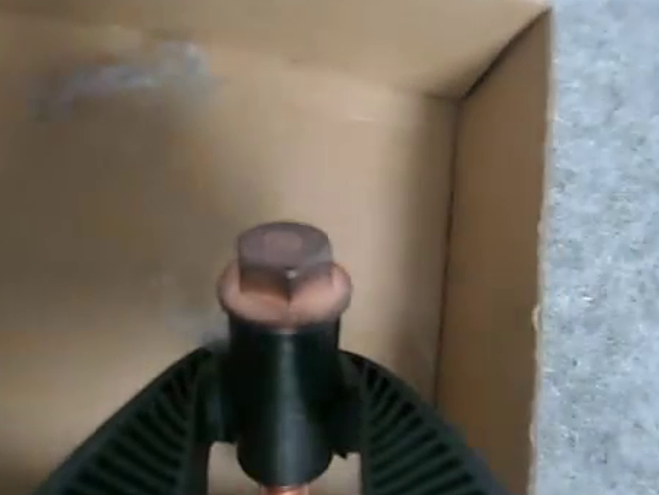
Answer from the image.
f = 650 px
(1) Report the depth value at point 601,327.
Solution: 19.9 cm
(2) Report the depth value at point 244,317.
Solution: 10.4 cm
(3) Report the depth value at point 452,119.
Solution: 20.1 cm
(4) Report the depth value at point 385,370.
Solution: 11.7 cm
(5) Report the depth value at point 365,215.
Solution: 19.1 cm
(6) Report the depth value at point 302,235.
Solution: 10.8 cm
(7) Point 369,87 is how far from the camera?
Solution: 19.6 cm
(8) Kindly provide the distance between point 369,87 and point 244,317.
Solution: 11.2 cm
